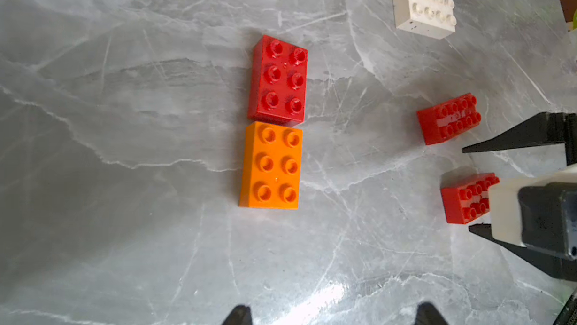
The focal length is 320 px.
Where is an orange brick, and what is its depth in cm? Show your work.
Pixel: (273, 143)
Opposite edges: (243, 163), (300, 168)
Size in pixels = √((300 - 243)² + (168 - 163)²) = 57 px
Real size ≈ 3.4 cm
Depth = focal length × real size / size in pixels = 320 × 3.4 / 57 = 19.1 cm
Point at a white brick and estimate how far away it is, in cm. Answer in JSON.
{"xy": [424, 10], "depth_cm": 29.2}
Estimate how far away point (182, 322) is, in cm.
17.2
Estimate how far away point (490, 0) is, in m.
0.402
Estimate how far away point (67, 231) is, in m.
0.151
